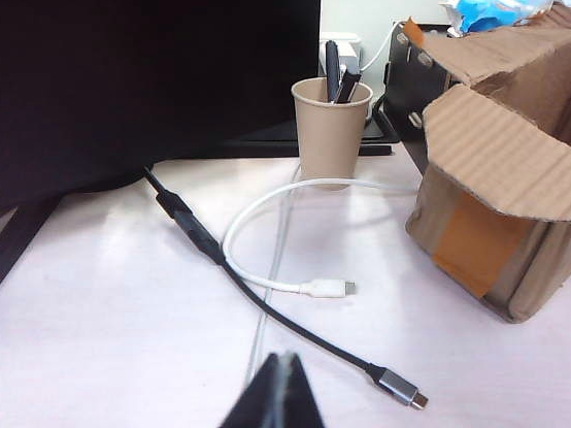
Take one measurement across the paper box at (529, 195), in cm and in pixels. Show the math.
True size ≈ 22.3 cm
Edges: (529, 25), (529, 317)
Apparent size = 317 − 25 = 292 px
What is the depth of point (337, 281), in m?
0.336
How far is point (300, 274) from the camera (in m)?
0.347
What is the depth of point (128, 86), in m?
0.336
